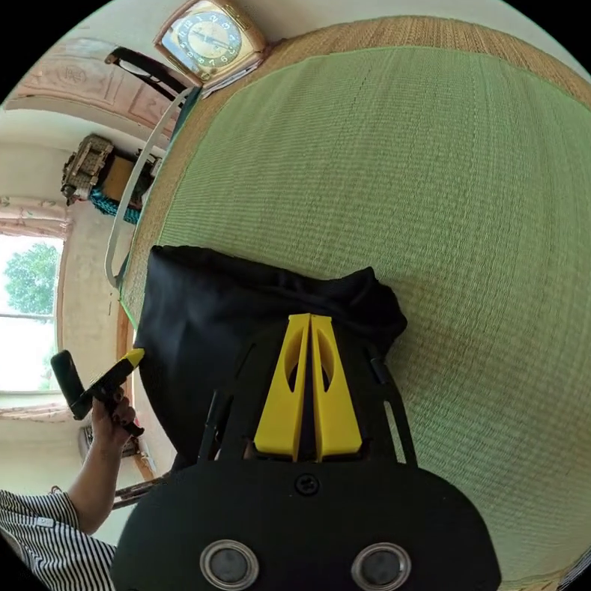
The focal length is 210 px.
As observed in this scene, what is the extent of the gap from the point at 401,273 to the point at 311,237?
11.1cm

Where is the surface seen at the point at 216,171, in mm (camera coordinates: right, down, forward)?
(-169, -267, 399)

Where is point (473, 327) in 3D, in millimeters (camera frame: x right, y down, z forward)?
(152, 23, 140)

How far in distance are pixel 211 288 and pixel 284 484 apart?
0.817ft

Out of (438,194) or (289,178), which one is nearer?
(438,194)

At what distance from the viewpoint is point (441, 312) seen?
15.8 centimetres

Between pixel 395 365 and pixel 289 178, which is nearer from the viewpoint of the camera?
pixel 395 365

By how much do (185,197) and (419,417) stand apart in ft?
2.025

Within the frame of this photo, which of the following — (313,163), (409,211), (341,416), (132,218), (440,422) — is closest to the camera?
(341,416)

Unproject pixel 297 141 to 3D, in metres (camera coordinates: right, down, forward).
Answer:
(0.000, -0.238, 0.283)

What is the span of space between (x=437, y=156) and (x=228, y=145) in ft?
1.356

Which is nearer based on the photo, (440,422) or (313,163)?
(440,422)

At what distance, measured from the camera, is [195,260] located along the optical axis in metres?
0.300

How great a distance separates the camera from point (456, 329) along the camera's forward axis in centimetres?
14.8

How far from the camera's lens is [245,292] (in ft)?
0.782

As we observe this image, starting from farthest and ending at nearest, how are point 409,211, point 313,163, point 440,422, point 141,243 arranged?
point 141,243, point 313,163, point 409,211, point 440,422

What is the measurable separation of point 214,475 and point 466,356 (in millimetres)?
196

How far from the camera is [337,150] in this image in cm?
24.1

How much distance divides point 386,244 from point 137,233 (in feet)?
2.871

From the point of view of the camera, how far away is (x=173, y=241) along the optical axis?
45.2 centimetres

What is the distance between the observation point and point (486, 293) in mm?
137

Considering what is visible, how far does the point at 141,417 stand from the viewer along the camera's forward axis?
222.6 centimetres

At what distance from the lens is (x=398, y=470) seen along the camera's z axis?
0.128 feet
